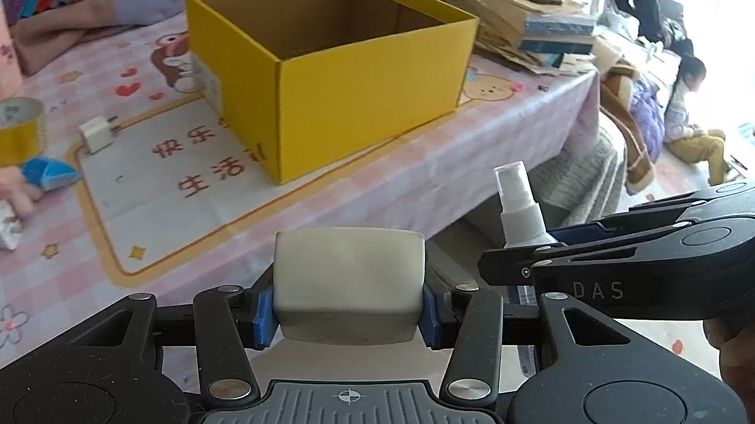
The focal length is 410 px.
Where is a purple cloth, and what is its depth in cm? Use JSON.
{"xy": [645, 108], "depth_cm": 115.9}
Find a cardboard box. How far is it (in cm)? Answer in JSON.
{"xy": [320, 66], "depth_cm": 29.0}
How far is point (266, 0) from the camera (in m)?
0.45
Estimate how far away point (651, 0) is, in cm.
189.4
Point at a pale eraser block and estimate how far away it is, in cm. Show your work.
Position in the image: (344, 286)
Opposite edges: (273, 283), (422, 288)
Size in the image = √((422 − 273)² + (288 − 283)²) = 149 px
Real size ≈ 4.3 cm
Depth = focal length × real size ÷ size in the image = 410 × 4.3 ÷ 149 = 11.8 cm
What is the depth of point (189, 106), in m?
0.42
